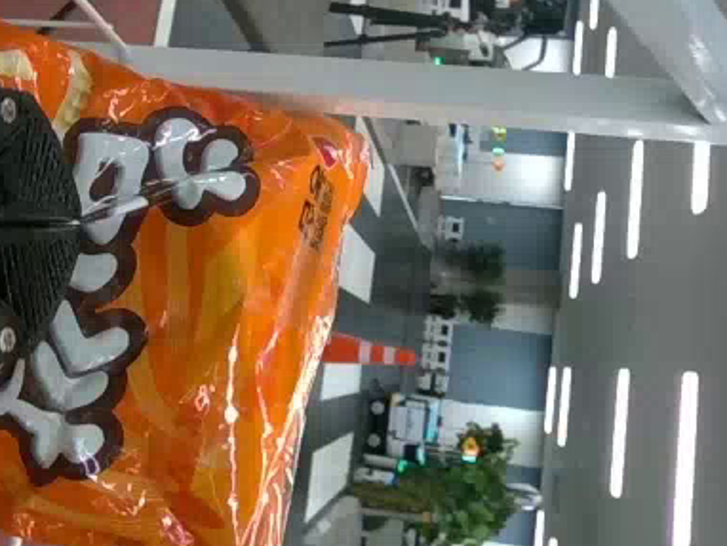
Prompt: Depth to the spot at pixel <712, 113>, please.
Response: ~0.194m

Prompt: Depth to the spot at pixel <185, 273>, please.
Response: ~0.171m

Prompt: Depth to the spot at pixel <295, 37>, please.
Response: ~1.384m

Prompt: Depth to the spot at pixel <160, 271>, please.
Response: ~0.170m

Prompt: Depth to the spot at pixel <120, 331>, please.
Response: ~0.167m

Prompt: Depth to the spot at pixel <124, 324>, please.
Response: ~0.168m

